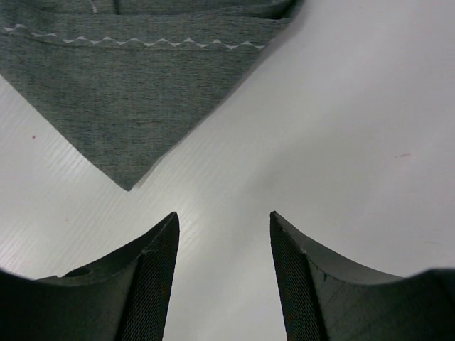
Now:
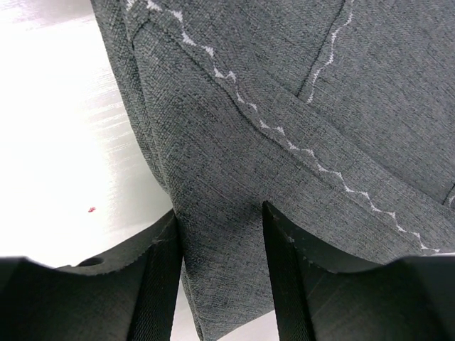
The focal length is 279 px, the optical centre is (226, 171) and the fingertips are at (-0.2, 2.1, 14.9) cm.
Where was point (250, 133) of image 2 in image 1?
[63, 50]
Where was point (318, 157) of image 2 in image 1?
[114, 37]
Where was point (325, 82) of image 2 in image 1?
out of view
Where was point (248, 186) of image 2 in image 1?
[82, 79]
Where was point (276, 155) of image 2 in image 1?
[90, 53]
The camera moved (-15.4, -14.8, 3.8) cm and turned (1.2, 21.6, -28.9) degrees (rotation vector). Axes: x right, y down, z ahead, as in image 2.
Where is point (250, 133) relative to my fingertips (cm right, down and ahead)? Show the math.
In image 1: (63, 50)
Lens distortion: small
Without the rotation = (63, 50) rotated by (-1.2, -21.6, 28.9) degrees = (1, -91)
Shift in x = 1 - 250 = -249 px
Pixels from centre = 1 - 226 = -225 px
Depth = (focal length × move right - pixels from centre × move ahead) / shift = (279 × (-15.4) - (-225) × 3.8) / (-249) = (-4296.6 - (-855)) / (-249) = -3441.6 / (-249) = 13.8 cm
Right of the camera = (x - centre x) × depth / focal length = (250 - 226) × 13.8 / 279 = 1.2 cm
Down from the camera = (y - centre y) × depth / focal length = (133 - 171) × 13.8 / 279 = -1.9 cm
Offset = (right, down, depth) - fingertips = (1.2, -1.9, 13.8) - (-0.2, 2.1, 14.9) = (1.4, -4.0, -1.1) cm
Would closing now pinch that exact spot? no
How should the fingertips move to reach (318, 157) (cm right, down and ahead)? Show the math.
In image 1: (114, 37)
Lens distortion: small
Without the rotation = (114, 37) rotated by (-1.2, -21.6, 28.9) degrees = (75, -55)
Shift in x = 75 - 318 = -243 px
Pixels from centre = 75 - 226 = -151 px
Depth = (focal length × move right - pixels from centre × move ahead) / shift = (279 × (-15.4) - (-151) × 3.8) / (-243) = (-4296.6 - (-573.8)) / (-243) = -3722.8 / (-243) = 15.3 cm
Right of the camera = (x - centre x) × depth / focal length = (318 - 226) × 15.3 / 279 = 5.0 cm
Down from the camera = (y - centre y) × depth / focal length = (157 - 171) × 15.3 / 279 = -0.8 cm
Offset = (right, down, depth) - fingertips = (5.0, -0.8, 15.3) - (-0.2, 2.1, 14.9) = (5.2, -2.9, 0.4) cm
Would closing now pinch that exact spot? no
